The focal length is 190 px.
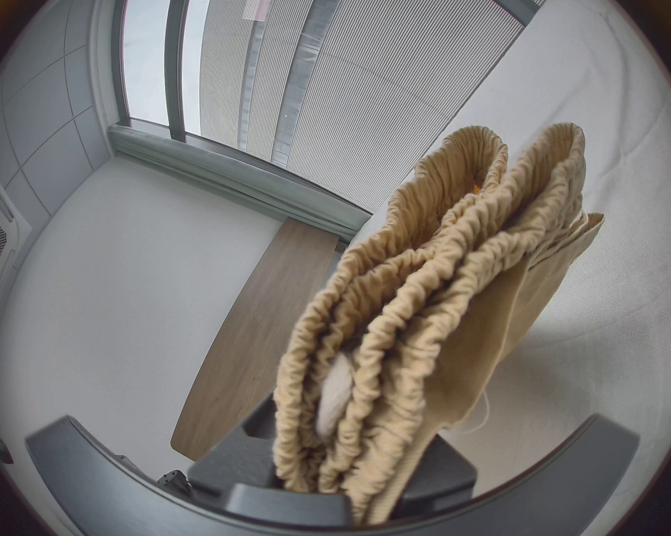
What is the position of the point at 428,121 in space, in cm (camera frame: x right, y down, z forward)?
(42.4, -65.9, 68.6)

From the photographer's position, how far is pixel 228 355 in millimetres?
790

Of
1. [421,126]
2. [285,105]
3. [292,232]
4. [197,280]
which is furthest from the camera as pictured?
[292,232]

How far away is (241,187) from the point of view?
3.648 feet

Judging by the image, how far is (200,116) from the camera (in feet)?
3.022

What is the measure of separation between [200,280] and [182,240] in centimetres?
31.5

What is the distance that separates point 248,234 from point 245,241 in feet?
0.206

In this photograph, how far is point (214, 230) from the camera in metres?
1.118

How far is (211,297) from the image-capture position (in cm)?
93.2

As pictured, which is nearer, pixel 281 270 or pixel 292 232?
pixel 281 270

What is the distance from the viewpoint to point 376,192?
1078mm

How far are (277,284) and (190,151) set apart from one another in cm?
107.4

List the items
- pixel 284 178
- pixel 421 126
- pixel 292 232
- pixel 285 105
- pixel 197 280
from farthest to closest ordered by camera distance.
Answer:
pixel 292 232
pixel 284 178
pixel 197 280
pixel 285 105
pixel 421 126

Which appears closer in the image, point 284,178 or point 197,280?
point 197,280

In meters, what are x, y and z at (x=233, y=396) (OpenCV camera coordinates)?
(-0.463, 0.587, 0.709)

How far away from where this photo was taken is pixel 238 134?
1006mm

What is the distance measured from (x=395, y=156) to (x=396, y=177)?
0.393 feet

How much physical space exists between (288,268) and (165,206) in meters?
1.037

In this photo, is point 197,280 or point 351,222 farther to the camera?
point 351,222

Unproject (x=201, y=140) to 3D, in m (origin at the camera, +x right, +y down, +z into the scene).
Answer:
(-0.966, -0.928, 1.049)

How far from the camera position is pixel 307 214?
1.196m

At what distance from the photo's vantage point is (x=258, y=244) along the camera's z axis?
3.895 ft

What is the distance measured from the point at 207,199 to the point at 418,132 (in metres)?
1.407
